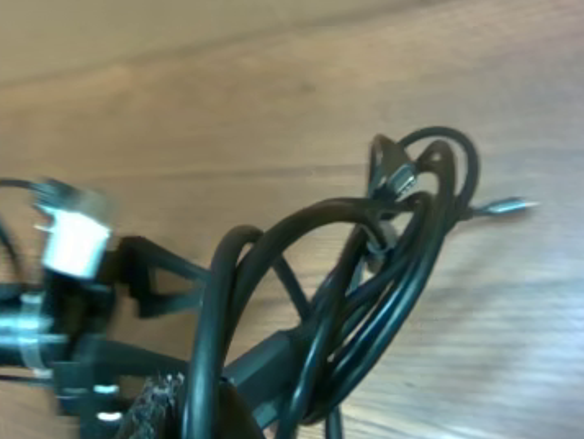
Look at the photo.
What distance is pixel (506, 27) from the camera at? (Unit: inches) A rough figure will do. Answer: ~19 in
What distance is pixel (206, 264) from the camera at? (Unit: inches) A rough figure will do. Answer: ~21 in
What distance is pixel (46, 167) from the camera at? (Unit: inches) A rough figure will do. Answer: ~27 in
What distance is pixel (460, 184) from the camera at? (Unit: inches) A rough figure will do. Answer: ~18 in
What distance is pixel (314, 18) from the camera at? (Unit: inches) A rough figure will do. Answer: ~22 in
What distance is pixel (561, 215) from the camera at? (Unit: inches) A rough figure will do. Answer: ~17 in
